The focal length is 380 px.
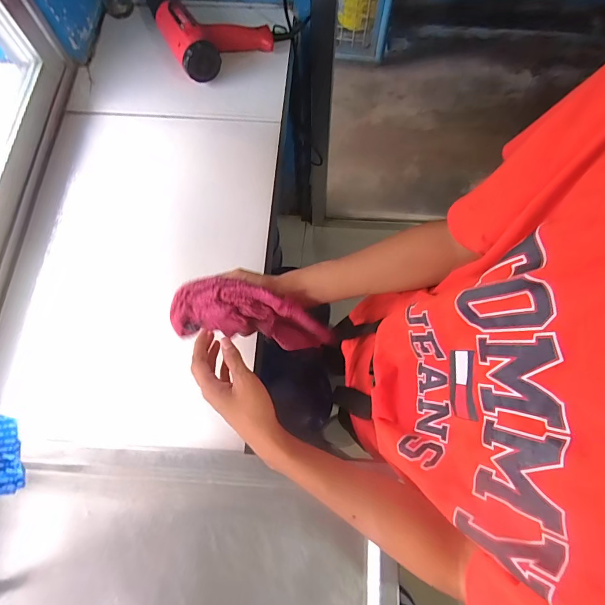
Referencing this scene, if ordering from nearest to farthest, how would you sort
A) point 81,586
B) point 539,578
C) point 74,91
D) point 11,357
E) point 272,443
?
point 539,578 → point 272,443 → point 81,586 → point 11,357 → point 74,91

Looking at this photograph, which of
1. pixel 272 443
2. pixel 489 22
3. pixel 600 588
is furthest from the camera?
pixel 489 22

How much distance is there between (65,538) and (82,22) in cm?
92.5

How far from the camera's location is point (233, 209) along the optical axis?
2.209 feet

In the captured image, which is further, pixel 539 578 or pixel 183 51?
pixel 183 51

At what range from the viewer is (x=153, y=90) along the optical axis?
0.757 meters

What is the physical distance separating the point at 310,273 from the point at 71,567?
48.2cm

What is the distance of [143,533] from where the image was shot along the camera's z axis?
0.489 metres

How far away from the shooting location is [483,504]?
0.288 m

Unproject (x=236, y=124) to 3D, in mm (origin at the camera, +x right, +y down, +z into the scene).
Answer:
(-125, -340, 727)

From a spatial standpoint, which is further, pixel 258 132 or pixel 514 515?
pixel 258 132

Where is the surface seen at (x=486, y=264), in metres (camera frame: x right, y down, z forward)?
(0.162, -0.034, 0.334)

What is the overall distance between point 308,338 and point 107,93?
2.215 feet

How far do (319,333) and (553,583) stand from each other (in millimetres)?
342

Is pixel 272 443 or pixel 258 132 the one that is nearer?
pixel 272 443

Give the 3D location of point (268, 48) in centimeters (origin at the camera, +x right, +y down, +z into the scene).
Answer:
(-6.9, -52.2, 78.4)

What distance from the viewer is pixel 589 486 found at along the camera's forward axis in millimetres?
214

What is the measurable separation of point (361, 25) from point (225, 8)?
166.3 cm

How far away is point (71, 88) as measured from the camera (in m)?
0.781

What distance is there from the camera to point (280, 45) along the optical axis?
0.802 meters

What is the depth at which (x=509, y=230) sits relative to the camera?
0.295m

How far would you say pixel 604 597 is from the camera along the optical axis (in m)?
0.204

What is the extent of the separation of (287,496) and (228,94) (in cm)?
71.8
